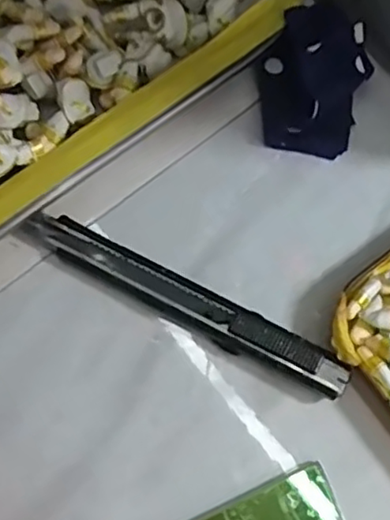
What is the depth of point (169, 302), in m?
0.233
